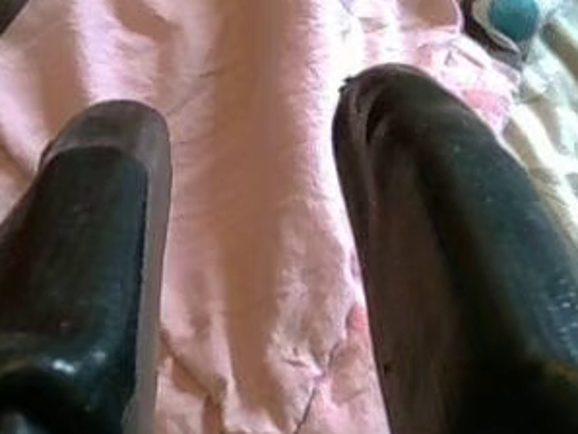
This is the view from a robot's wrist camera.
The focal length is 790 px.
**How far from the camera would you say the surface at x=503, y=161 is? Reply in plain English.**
Seen from the camera, the surface at x=503, y=161 lies at a depth of 7.6 cm.

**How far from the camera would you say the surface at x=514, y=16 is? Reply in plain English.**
Seen from the camera, the surface at x=514, y=16 lies at a depth of 38.4 cm.

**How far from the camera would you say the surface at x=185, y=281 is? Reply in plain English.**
Seen from the camera, the surface at x=185, y=281 lies at a depth of 30.0 cm.

